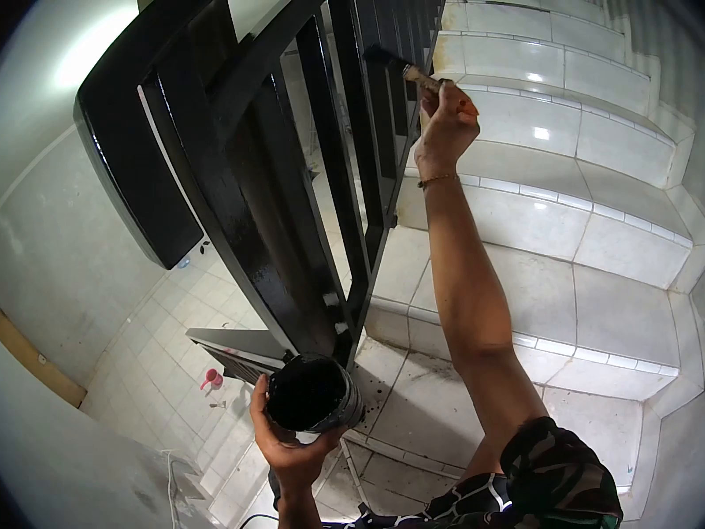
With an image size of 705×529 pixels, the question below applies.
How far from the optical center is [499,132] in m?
0.707

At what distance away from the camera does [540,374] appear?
0.522m

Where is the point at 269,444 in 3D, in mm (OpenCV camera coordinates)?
(-89, 187, 230)

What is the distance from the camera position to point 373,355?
729mm

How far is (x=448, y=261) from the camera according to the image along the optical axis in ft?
0.938

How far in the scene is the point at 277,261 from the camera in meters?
0.403

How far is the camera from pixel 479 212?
0.643 m

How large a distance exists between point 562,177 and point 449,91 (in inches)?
20.31

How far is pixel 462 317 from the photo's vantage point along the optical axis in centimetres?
27.8

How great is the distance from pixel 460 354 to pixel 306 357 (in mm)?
171

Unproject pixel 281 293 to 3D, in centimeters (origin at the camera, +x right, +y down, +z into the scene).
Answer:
(-11.1, 4.4, 41.4)

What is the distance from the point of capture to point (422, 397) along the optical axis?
61.0cm

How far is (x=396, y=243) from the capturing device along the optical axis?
2.530 feet

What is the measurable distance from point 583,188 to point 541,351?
424 millimetres

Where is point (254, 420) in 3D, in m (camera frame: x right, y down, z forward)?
(-0.107, 0.165, 0.242)
